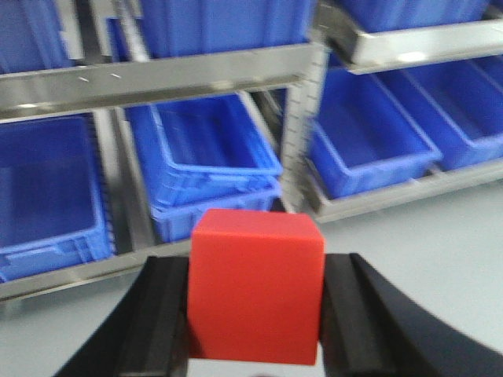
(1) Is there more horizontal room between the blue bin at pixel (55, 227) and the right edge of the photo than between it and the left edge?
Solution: yes
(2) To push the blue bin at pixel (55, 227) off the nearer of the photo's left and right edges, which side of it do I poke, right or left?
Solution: right
